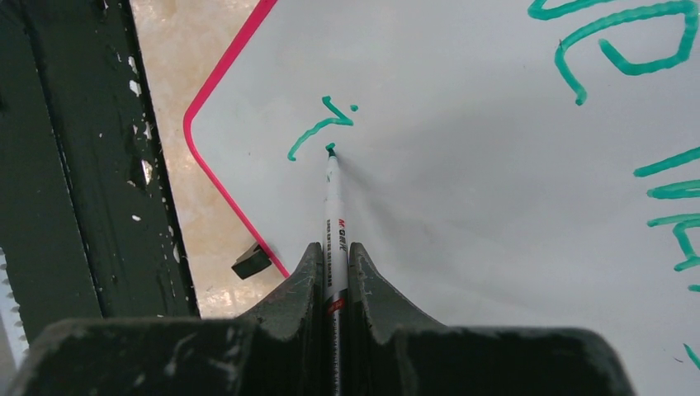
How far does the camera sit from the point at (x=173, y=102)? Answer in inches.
10.3 in or so.
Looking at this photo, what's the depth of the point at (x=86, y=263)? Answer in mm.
The depth is 258 mm.
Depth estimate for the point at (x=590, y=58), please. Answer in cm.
Roughly 10.7 cm.
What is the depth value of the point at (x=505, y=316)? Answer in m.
Around 0.175 m.
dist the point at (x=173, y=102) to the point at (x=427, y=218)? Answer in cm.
I'd say 20.7 cm.
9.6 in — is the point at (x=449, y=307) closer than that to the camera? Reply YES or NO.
YES
